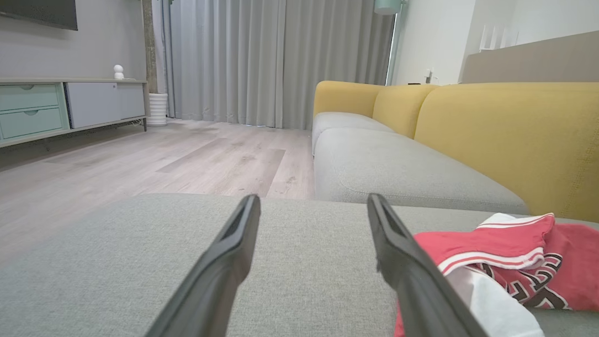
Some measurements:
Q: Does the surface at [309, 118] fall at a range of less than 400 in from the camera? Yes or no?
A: yes
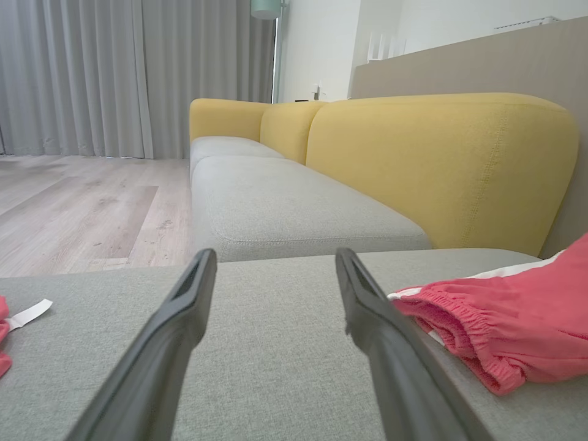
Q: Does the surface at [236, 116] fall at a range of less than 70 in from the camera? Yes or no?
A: no
